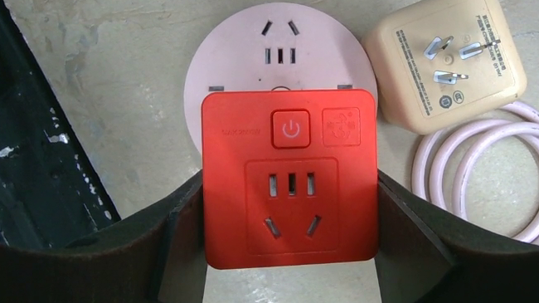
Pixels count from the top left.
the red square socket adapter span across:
6 cm
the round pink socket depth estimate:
18 cm
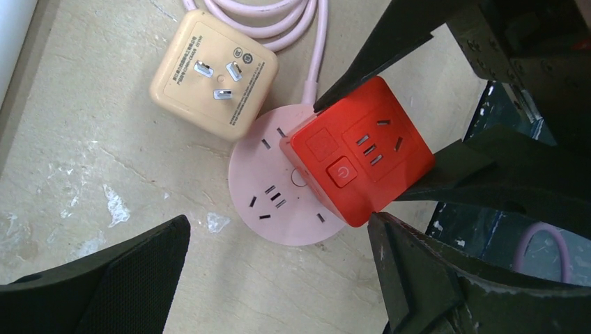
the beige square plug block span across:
6 cm
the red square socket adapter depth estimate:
15 cm
